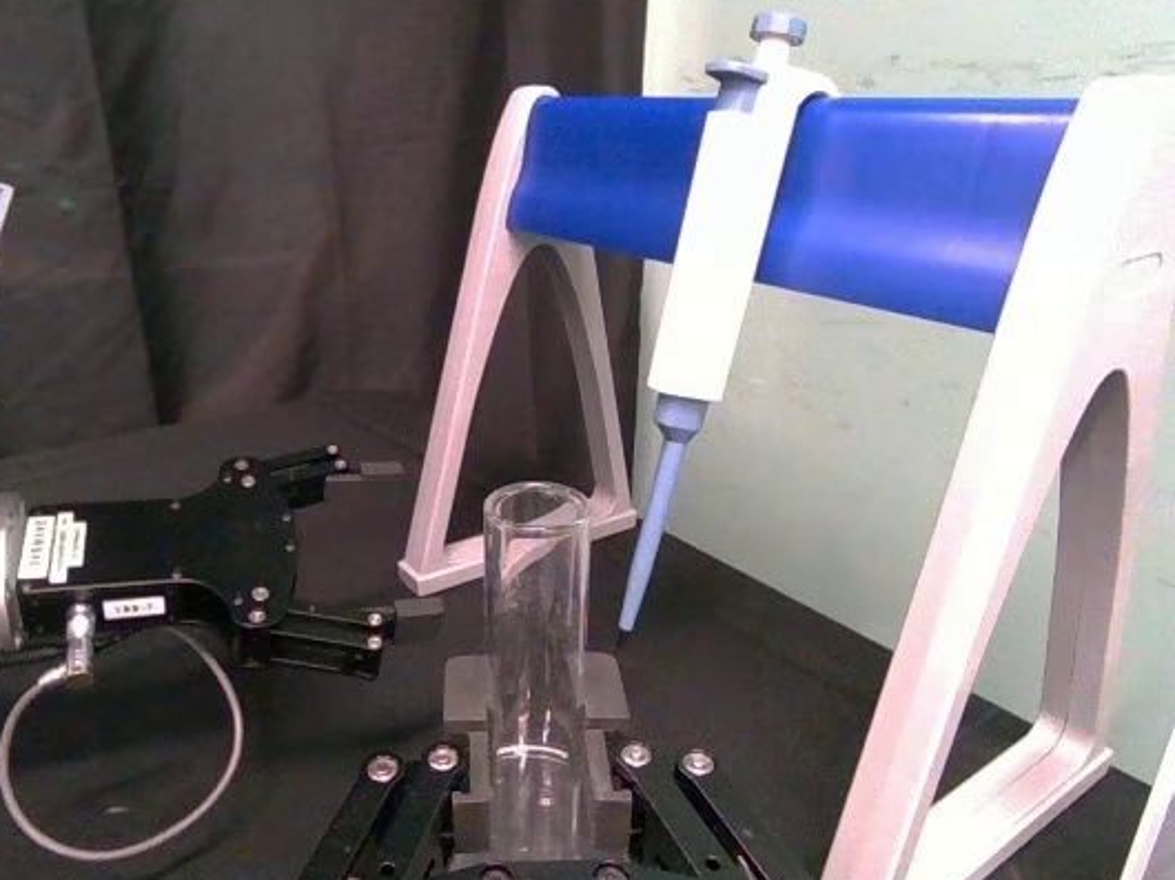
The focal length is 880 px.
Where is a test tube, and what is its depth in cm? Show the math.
Pixel: (526, 508)
Endpoints: (491, 670), (582, 670)
Size in the image = 582 - 491 = 91 px
True size ≈ 1.5 cm
Distance = focal length · true size / size in the image = 880 · 1.5 / 91 = 14.5 cm
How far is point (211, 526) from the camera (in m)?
0.333
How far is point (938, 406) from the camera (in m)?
0.703
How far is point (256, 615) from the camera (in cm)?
30.7
